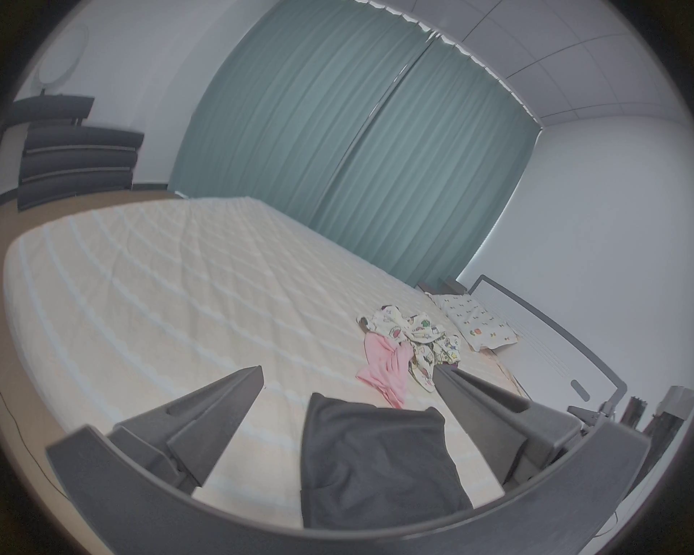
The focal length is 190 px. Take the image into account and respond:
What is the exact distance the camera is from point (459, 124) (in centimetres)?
130.0

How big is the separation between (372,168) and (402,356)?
61.38 inches

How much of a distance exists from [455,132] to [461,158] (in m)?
0.254

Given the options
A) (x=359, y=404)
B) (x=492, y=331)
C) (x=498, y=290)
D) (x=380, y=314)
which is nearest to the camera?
(x=359, y=404)

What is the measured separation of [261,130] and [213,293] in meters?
1.749

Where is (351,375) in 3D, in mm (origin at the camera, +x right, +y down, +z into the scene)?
(11, 208, 372)

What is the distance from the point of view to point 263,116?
4.190ft

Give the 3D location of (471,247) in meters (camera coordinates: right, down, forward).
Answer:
(1.329, -0.321, 1.763)

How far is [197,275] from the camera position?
34.6 centimetres

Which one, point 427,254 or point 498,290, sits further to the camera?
point 427,254

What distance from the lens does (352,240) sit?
5.701 feet

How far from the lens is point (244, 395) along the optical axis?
7.3 cm

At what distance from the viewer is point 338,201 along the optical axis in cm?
160.0

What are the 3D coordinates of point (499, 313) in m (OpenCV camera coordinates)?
(1.178, 0.278, 1.183)

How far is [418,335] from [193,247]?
2.323 ft

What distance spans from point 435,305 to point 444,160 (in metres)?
1.324

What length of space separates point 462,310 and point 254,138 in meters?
2.295

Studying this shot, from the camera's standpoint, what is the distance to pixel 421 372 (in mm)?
494

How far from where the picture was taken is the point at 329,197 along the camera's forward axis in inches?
62.39

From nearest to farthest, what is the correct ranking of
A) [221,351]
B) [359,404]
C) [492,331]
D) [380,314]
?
[221,351], [359,404], [380,314], [492,331]

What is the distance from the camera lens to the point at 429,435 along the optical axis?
283 mm

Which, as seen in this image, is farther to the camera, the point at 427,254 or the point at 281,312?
the point at 427,254

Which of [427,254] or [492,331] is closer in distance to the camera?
[492,331]
